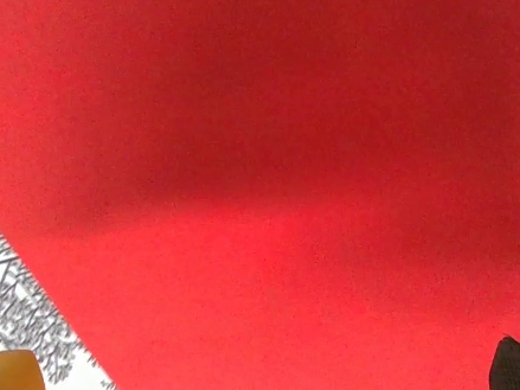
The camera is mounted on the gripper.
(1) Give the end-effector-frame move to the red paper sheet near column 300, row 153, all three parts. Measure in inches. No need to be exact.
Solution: right 0 in, up 1 in and forward 2 in
